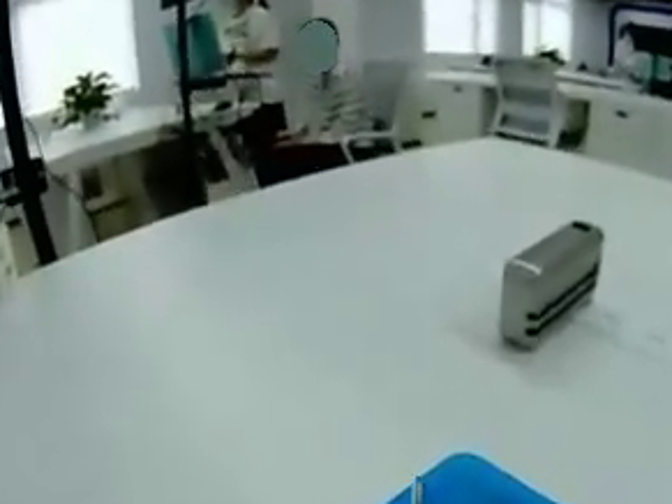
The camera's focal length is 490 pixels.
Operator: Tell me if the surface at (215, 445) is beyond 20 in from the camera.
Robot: No.
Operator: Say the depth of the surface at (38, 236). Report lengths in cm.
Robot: ~75.0 cm.
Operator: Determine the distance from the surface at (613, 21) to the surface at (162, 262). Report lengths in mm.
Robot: ~7227 mm.
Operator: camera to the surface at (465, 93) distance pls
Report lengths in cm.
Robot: ~302.8 cm.
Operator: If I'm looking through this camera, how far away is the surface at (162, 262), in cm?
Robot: ~54.1 cm.
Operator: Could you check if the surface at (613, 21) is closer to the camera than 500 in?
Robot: Yes.
